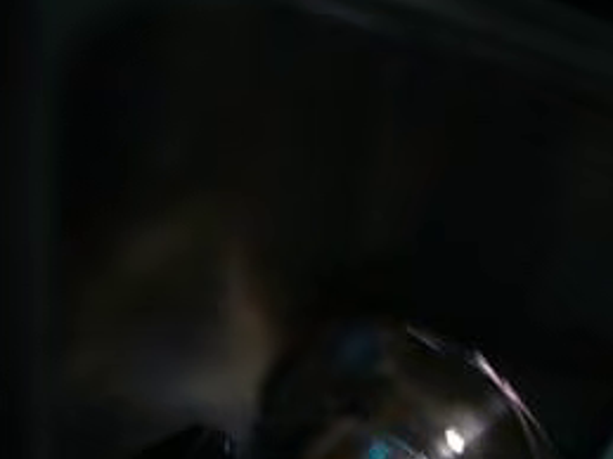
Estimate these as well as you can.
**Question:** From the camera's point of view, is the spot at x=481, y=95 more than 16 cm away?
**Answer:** yes

